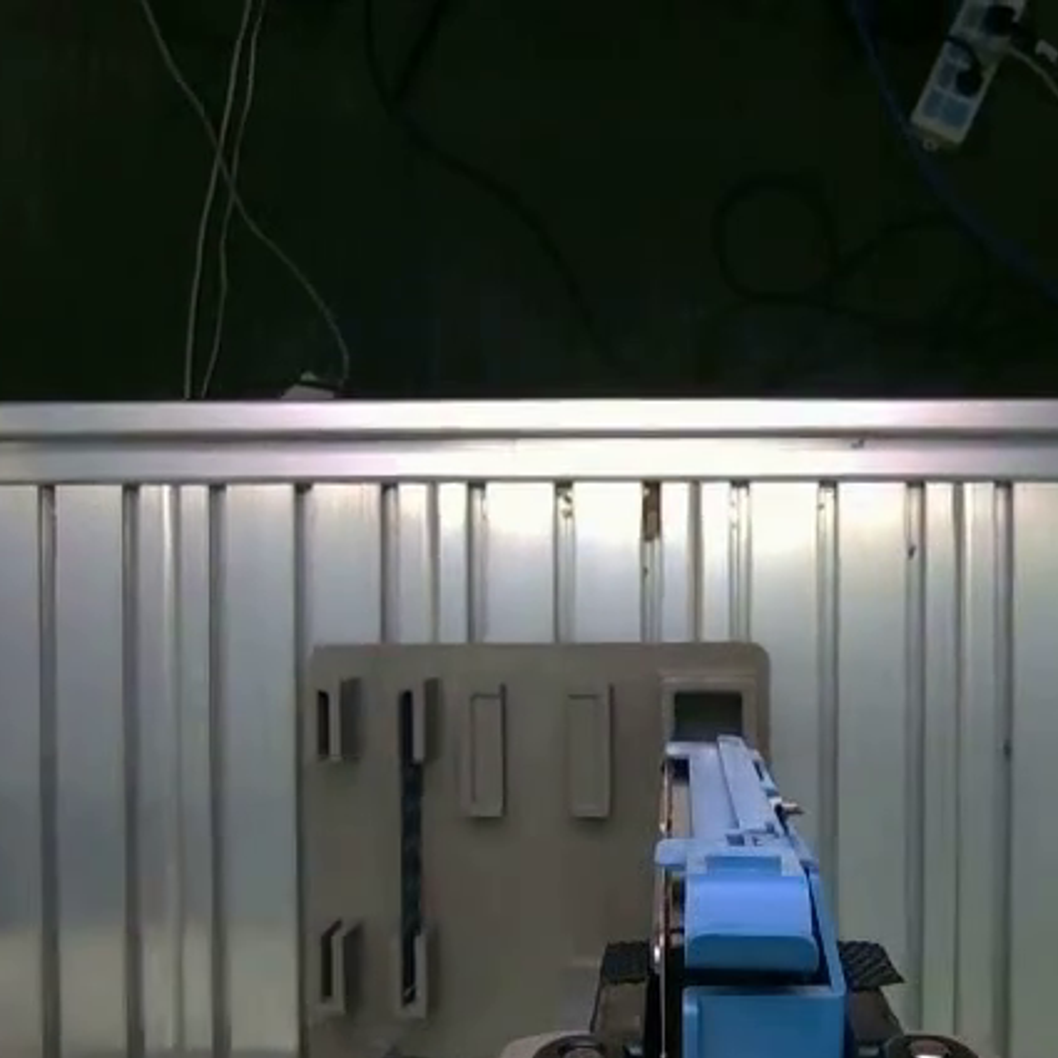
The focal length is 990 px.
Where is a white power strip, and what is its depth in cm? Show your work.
Pixel: (942, 118)
Edge pixels: (937, 57), (991, 81)
Size in the image = √((991 − 937)² + (81 − 57)²) = 59 px
Actual size ≈ 7.6 cm
Depth = focal length × actual size ÷ size in the image = 990 × 7.6 ÷ 59 = 127.5 cm
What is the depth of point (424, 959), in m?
0.423
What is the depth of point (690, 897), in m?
0.135
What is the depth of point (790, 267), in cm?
125.7
